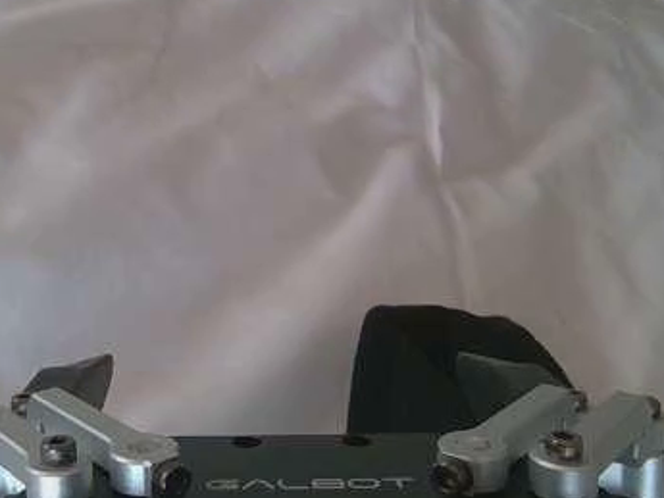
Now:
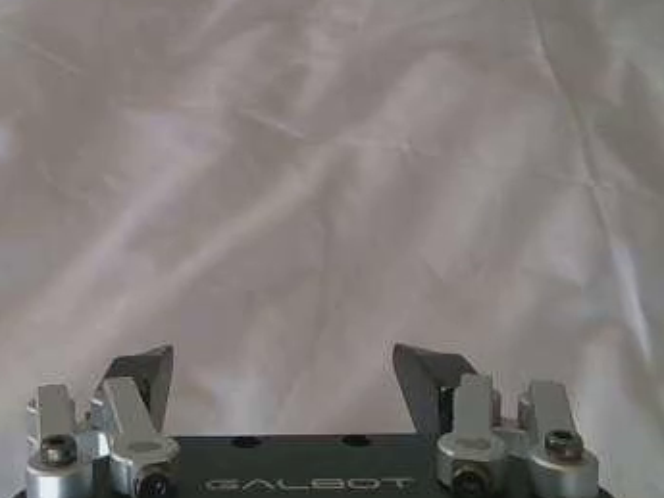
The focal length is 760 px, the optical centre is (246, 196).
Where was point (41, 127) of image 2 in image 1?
out of view
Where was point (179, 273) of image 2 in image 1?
[19, 19]
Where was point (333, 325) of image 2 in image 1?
[163, 87]
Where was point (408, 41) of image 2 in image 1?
out of view
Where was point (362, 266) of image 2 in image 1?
[198, 54]
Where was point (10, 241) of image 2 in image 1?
out of view
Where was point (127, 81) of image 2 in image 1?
out of view
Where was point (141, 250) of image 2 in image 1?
out of view
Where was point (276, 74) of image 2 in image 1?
out of view
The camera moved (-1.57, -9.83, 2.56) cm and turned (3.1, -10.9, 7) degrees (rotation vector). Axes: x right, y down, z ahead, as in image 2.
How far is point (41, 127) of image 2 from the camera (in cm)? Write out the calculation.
Same point in image 1: out of view, so can't triangulate
Estimated depth ≈ 46.0 cm
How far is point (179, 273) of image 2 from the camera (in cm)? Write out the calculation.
Same point in image 1: (19, 19)
Lens distortion: small
Without the rotation = (19, 19) rotated by (-3.1, 10.9, -7) degrees = (155, 87)
Shift in y = 87 − 273 = -186 px
Pixels from centre = 87 − 196 = -109 px
Depth = (focal length × move down − pixels from centre × move ahead) ÷ shift = (760 × (-9.83) − (-109) × 2.56) ÷ (-186) = (-7470.8 − (-279.04)) ÷ (-186) = -7191.76 ÷ (-186) = 38.7 cm
